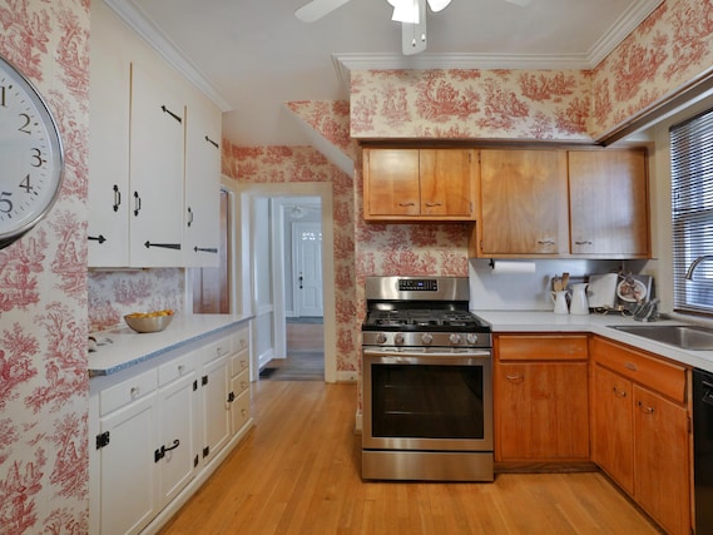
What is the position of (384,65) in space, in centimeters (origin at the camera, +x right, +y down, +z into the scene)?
(19, -132, 236)

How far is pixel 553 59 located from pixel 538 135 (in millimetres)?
497

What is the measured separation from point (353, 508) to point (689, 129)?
284cm

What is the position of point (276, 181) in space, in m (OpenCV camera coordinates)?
(-0.83, -0.91, 3.85)

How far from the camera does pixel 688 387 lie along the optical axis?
1399 mm

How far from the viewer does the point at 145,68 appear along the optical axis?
2.07m

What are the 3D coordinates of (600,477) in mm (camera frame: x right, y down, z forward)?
(1428, 1227, 2046)

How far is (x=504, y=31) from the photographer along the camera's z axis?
2.07m

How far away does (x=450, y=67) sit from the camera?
2351mm

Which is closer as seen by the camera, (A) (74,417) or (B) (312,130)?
(A) (74,417)

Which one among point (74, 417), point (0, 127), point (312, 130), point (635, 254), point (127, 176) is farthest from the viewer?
point (312, 130)

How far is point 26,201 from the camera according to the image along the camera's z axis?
111 centimetres

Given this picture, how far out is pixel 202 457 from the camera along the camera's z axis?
2076 millimetres

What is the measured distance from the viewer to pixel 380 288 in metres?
2.67

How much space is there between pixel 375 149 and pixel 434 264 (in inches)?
36.6

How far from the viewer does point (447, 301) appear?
2.65 metres

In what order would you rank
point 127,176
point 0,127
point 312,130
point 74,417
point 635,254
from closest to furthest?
point 0,127 < point 74,417 < point 127,176 < point 635,254 < point 312,130

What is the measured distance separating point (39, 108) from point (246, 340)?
1862 mm

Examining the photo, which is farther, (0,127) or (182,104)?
(182,104)

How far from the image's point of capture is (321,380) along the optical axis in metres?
3.98

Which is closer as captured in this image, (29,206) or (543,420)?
(29,206)

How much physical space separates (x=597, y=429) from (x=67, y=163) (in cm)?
276

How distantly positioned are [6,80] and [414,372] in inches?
78.9
